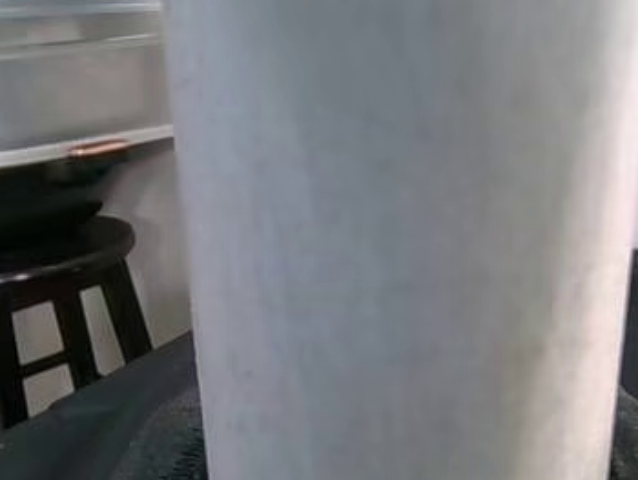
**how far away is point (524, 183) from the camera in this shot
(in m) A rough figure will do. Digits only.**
0.05

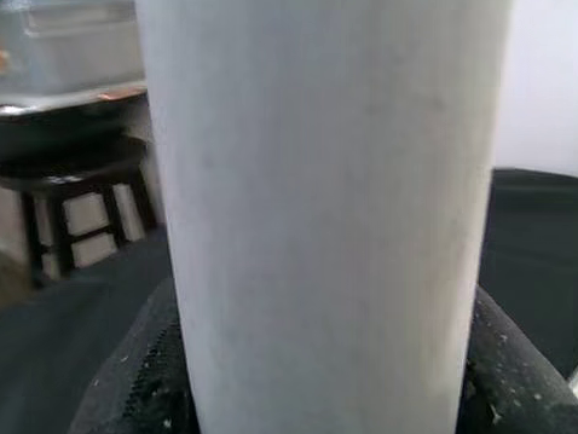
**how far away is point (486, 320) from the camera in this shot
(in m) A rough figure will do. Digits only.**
0.07

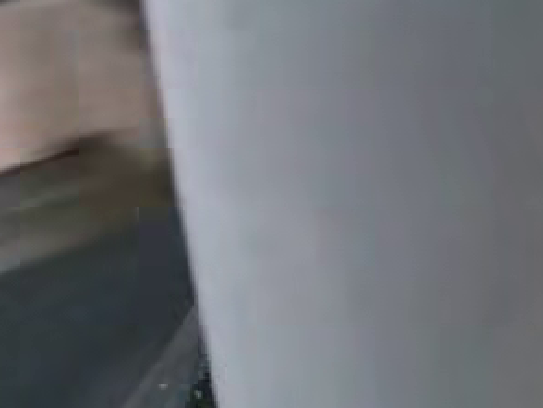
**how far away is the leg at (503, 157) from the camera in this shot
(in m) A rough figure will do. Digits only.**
0.04

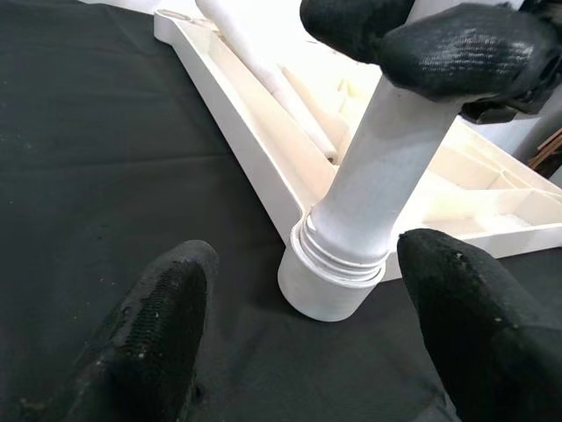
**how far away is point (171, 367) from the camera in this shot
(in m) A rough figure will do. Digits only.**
0.07

